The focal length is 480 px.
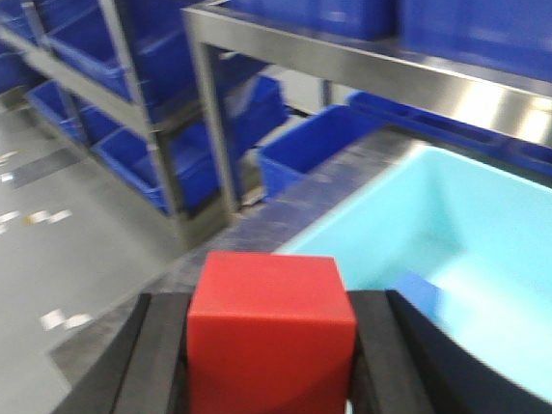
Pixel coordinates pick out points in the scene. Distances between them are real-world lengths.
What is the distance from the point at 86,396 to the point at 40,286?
5.537 feet

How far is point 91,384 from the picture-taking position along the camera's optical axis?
79mm

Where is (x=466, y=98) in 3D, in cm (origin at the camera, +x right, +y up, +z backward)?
(22.0, 12.5, -56.1)

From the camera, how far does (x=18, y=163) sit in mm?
2189

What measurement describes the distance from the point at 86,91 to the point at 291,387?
1.662 meters

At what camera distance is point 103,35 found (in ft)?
5.120

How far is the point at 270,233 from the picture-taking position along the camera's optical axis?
53.7cm

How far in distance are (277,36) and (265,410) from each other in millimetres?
718

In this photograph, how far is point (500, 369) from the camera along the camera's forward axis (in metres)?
0.377

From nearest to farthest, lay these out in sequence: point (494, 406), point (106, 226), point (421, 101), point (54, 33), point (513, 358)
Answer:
point (494, 406) → point (513, 358) → point (421, 101) → point (54, 33) → point (106, 226)

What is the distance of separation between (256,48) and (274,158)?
46.9 cm

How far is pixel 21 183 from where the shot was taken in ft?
6.747

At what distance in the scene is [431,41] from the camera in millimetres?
614

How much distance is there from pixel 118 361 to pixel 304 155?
3.985ft

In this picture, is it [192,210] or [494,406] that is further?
[192,210]

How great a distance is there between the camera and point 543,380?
1.193 ft

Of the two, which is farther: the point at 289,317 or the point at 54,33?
the point at 54,33

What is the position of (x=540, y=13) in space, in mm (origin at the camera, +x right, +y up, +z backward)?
(277, 204, -508)

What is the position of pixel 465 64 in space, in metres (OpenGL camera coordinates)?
(0.226, 0.171, -0.579)

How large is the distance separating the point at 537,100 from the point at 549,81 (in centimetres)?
3.0

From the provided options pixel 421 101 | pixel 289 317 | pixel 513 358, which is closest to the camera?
pixel 289 317

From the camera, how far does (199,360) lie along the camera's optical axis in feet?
0.306

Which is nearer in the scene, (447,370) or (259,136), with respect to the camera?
(447,370)
